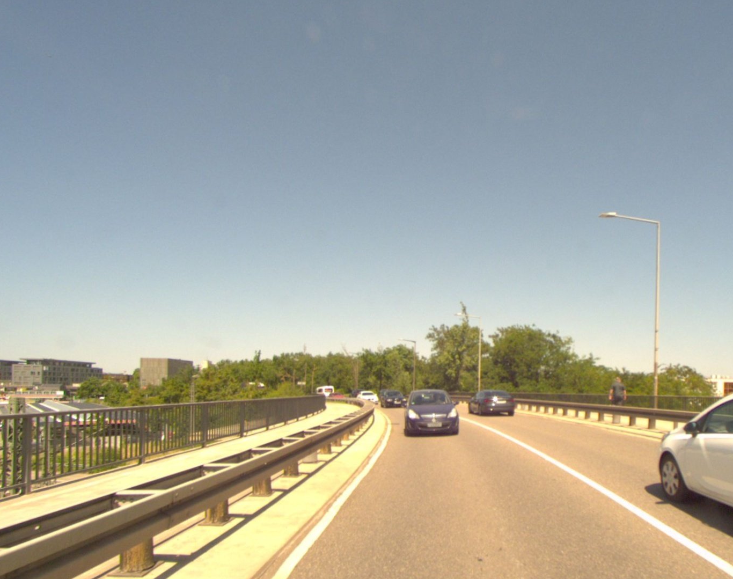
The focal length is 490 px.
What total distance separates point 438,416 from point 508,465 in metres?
5.17

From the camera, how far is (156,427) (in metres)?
9.17

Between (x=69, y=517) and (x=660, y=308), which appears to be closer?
(x=69, y=517)

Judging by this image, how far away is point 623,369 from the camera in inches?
2075

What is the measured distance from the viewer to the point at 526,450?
37.1 ft

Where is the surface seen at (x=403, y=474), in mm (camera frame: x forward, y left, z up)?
(8910, -702, -3462)

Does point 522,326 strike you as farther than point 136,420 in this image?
Yes

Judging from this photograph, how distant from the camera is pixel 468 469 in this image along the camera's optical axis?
9092 millimetres

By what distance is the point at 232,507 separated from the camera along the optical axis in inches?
186

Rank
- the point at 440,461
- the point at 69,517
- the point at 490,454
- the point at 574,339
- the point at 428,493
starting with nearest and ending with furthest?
the point at 69,517 < the point at 428,493 < the point at 440,461 < the point at 490,454 < the point at 574,339

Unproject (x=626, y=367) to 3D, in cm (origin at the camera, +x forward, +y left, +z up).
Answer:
(5295, -3075, -857)

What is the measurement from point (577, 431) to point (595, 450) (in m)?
5.16

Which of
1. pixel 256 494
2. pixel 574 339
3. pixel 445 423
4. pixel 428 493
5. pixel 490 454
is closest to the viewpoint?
pixel 256 494

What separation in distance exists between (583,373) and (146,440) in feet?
149

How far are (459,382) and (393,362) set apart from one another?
21.5 m

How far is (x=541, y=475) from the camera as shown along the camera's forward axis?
796 cm

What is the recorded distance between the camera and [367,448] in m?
12.2

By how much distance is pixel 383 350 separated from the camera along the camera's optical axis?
75511 millimetres

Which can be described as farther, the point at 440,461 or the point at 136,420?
the point at 440,461

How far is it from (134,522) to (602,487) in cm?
634

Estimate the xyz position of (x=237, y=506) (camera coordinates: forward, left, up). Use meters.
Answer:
(4.81, 1.26, -2.13)

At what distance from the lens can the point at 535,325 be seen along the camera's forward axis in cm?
4877

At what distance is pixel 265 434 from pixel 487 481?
29.8ft
